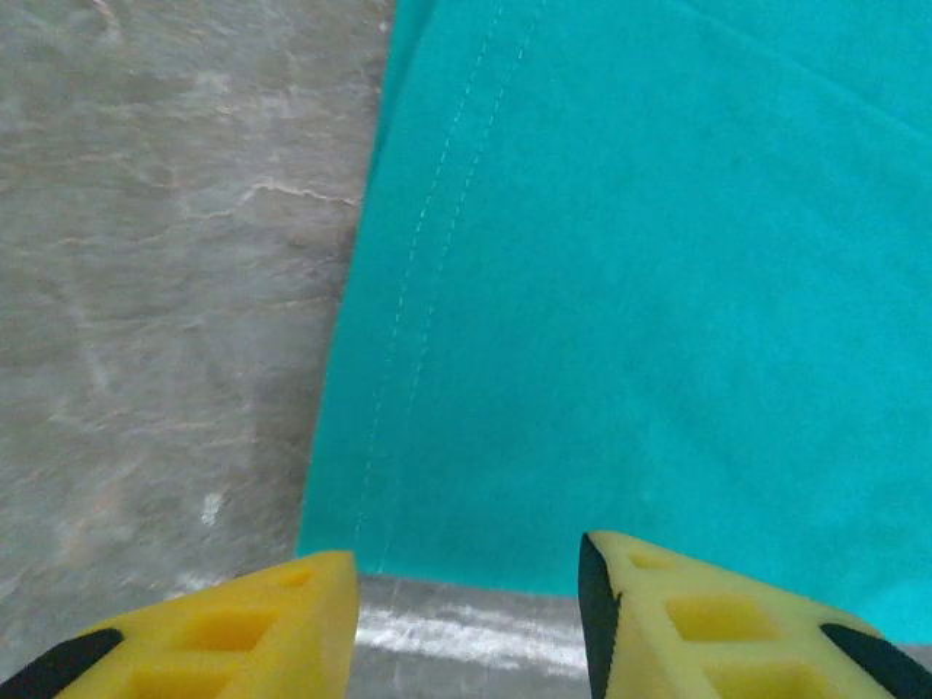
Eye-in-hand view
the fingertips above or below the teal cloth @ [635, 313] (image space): below
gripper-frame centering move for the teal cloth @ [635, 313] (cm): right 3.6; up 2.6
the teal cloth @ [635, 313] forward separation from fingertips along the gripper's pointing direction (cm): 4.5
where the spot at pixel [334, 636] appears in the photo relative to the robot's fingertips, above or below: below
